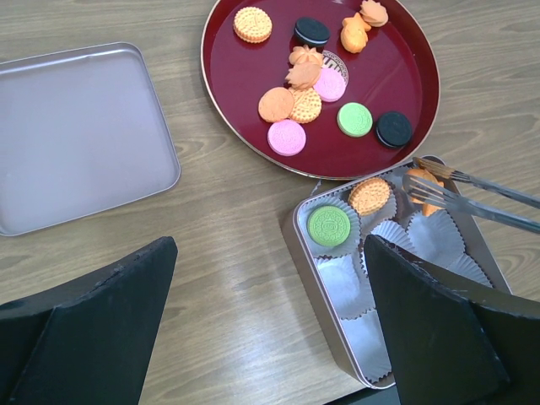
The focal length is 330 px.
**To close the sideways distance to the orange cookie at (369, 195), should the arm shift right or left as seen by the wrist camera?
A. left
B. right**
B.

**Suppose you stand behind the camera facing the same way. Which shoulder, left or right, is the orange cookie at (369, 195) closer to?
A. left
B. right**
B.

